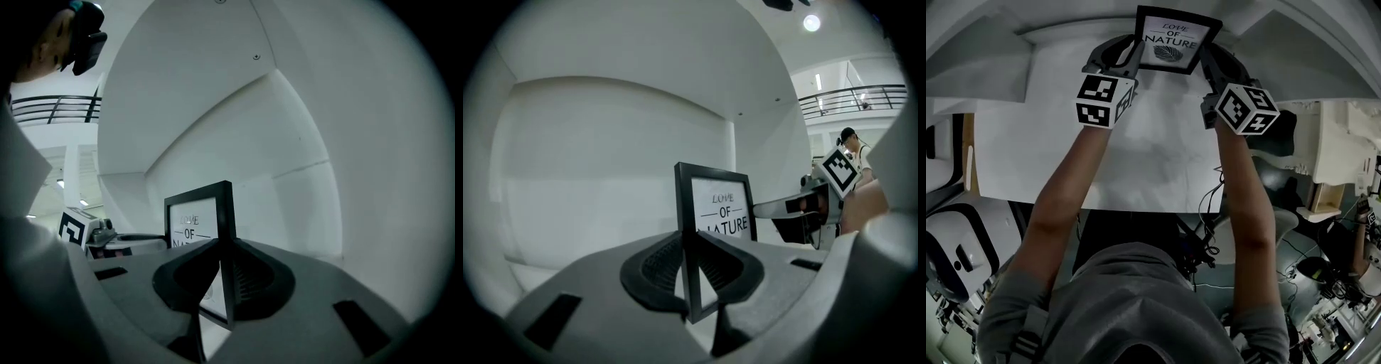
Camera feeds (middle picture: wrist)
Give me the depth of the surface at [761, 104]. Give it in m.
Looks like 0.256 meters.
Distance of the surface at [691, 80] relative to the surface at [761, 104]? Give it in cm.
Looks like 22.4 centimeters.
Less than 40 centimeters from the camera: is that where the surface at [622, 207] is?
yes
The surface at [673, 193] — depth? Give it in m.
0.265 meters.
